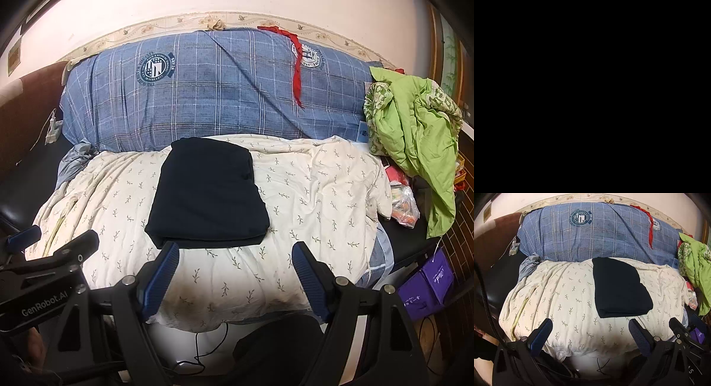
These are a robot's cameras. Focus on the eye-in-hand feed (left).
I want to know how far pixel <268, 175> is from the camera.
48.2 cm
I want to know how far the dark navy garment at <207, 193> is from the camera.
36.0 cm
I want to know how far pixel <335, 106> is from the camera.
60.9 cm
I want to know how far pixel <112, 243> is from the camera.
30.7 cm
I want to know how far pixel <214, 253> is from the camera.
33.3 cm
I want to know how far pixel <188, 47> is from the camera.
49.6 cm
